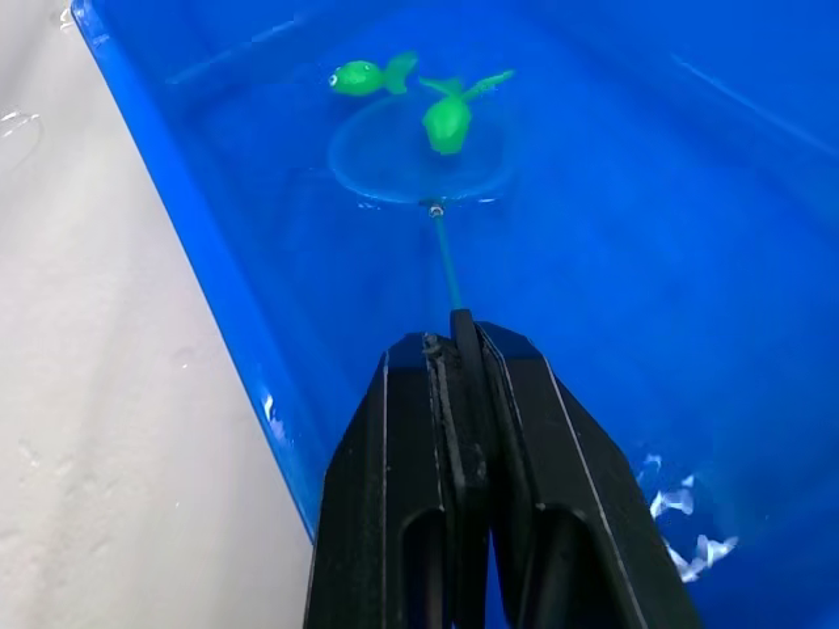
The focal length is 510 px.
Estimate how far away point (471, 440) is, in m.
0.065
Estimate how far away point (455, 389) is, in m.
0.073
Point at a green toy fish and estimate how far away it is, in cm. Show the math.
Pixel: (359, 77)
Opposite edges: (331, 85), (411, 71)
Size in pixels = sqrt((411 - 331)**2 + (85 - 71)**2) = 81 px
Real size ~ 3.4 cm
Depth = focal length * real size / size in pixels = 510 * 3.4 / 81 = 21.4 cm
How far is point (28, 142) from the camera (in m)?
0.305
